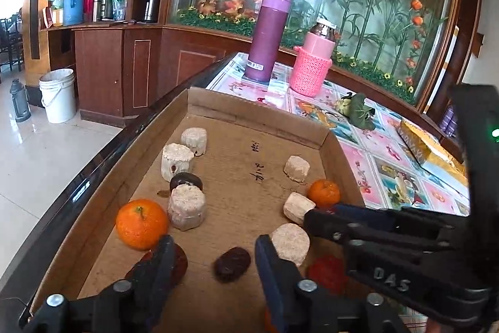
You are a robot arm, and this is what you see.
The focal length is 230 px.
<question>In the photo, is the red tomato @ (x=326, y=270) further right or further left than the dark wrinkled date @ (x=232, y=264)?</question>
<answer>Right.</answer>
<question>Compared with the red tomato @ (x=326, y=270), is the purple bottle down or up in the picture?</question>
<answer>Up.</answer>
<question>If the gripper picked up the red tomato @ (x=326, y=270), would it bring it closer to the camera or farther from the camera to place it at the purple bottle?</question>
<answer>Farther.</answer>
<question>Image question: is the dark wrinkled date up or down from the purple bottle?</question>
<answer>Down.</answer>
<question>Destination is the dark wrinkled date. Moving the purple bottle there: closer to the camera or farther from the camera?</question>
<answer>Closer.</answer>
